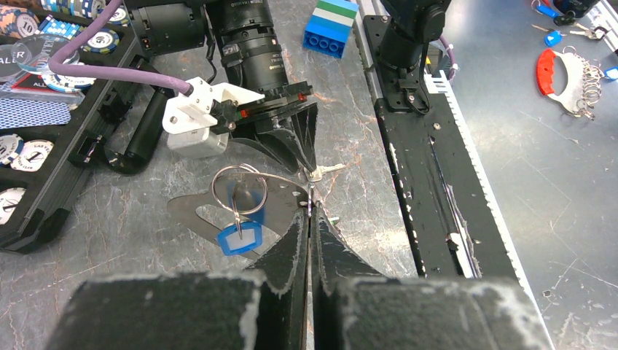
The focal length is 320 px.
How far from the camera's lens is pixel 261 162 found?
1.286 ft

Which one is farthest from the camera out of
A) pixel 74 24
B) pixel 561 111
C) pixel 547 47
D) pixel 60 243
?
pixel 547 47

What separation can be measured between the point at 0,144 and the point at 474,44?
2.215ft

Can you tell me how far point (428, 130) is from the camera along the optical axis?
0.450 metres

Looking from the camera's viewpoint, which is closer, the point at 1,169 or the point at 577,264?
the point at 1,169

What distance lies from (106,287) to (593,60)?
31.61 inches

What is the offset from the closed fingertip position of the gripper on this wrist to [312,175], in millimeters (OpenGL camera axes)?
(0, 19, -241)

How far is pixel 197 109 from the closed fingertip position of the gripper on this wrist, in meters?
0.125

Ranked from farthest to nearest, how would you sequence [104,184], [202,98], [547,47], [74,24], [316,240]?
[547,47] → [74,24] → [104,184] → [202,98] → [316,240]

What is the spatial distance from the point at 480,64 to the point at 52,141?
60.9 cm

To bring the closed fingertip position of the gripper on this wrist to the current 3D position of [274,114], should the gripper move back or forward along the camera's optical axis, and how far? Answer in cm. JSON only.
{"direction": "forward", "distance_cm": 11.9}

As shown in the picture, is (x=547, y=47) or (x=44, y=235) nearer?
(x=44, y=235)

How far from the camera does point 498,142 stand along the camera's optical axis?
45.9cm

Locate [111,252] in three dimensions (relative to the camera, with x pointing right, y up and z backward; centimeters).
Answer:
(-20.8, -7.9, -32.2)

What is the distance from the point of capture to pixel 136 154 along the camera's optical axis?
0.349 m

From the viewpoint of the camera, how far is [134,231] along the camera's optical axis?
33.5cm

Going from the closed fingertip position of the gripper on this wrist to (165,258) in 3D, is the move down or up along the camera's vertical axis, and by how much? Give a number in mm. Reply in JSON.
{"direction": "down", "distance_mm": 67}

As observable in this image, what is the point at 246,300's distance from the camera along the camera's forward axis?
3.2 centimetres

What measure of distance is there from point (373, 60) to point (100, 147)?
38.9 centimetres

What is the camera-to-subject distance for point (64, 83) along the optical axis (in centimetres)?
33.6

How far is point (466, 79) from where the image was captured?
510 millimetres

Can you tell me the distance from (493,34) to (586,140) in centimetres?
24.2

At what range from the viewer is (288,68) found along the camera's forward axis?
0.467 meters

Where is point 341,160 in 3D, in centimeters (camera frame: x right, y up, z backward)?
(3.6, 2.0, -41.0)

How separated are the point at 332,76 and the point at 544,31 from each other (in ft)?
1.471

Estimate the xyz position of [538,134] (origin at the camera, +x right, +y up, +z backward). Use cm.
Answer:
(34.4, 6.4, -47.8)

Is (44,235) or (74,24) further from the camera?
(74,24)
